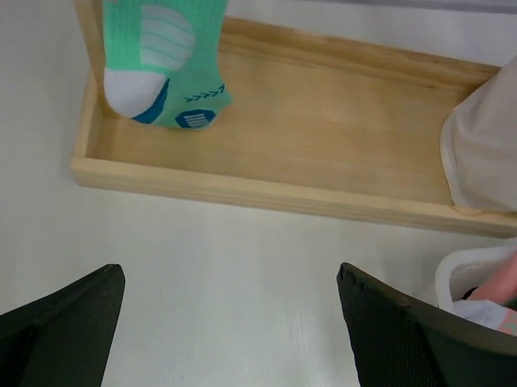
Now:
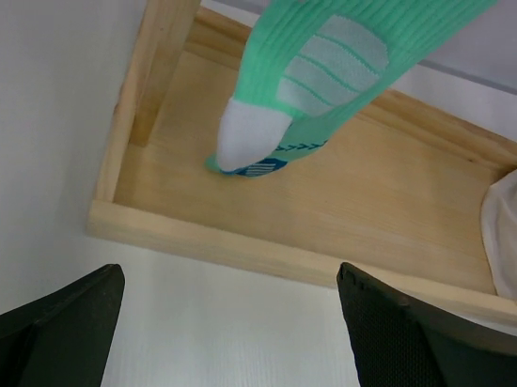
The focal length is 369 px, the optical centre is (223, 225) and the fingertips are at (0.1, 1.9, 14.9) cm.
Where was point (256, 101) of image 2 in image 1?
[127, 68]
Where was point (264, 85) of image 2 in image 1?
[128, 56]
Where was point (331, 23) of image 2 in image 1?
[144, 9]
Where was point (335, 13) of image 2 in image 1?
[141, 3]
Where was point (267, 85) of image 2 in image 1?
[130, 55]
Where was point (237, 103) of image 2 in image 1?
[112, 71]
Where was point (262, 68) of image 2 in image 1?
[120, 45]
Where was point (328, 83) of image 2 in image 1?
[170, 46]
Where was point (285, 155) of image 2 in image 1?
[202, 104]
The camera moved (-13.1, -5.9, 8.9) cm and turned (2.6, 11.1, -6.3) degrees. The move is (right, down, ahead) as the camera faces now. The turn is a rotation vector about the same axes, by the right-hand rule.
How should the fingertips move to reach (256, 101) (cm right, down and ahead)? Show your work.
Same point in image 1: (127, 68)
Lens distortion: small
With the camera's turn undone = (127, 68) rotated by (-2.6, -11.1, 6.3) degrees = (67, 64)
Shift in x = 67 − 256 = -189 px
Pixels from centre = 67 − 223 = -156 px
Depth = (focal length × move right − pixels from centre × move ahead) ÷ shift = (369 × (-13.1) − (-156) × 8.9) ÷ (-189) = (-4833.9 − (-1388.4)) ÷ (-189) = -3445.5 ÷ (-189) = 18.2 cm
Right of the camera = (x − centre x) × depth ÷ focal length = (256 − 223) × 18.2 ÷ 369 = 1.6 cm
Down from the camera = (y − centre y) × depth ÷ focal length = (101 − 225) × 18.2 ÷ 369 = -6.1 cm
Offset = (right, down, depth) − fingertips = (1.6, -6.1, 18.2) − (0.1, 1.9, 14.9) = (1.5, -8.0, 3.3) cm
If I closed now, would that point be between the fingertips? no
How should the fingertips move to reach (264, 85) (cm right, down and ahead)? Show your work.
Same point in image 1: (128, 56)
Lens distortion: small
With the camera's turn undone = (128, 56) rotated by (-2.6, -11.1, 6.3) degrees = (70, 52)
Shift in x = 70 − 264 = -194 px
Pixels from centre = 70 − 223 = -153 px
Depth = (focal length × move right − pixels from centre × move ahead) ÷ shift = (369 × (-13.1) − (-153) × 8.9) ÷ (-194) = (-4833.9 − (-1361.7)) ÷ (-194) = -3472.2 ÷ (-194) = 17.9 cm
Right of the camera = (x − centre x) × depth ÷ focal length = (264 − 223) × 17.9 ÷ 369 = 2.0 cm
Down from the camera = (y − centre y) × depth ÷ focal length = (85 − 225) × 17.9 ÷ 369 = -6.8 cm
Offset = (right, down, depth) − fingertips = (2.0, -6.8, 17.9) − (0.1, 1.9, 14.9) = (1.9, -8.7, 3.0) cm
If I closed now, would that point be between the fingertips? no
